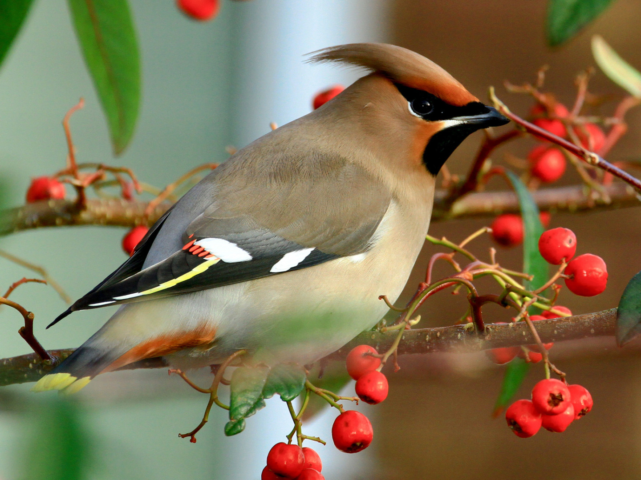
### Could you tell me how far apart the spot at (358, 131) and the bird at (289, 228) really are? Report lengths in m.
0.055 meters

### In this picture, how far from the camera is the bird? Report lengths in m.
0.359 meters

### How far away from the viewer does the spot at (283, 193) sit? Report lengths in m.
0.363 meters

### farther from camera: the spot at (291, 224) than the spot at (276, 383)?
yes

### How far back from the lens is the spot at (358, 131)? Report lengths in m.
0.399 meters

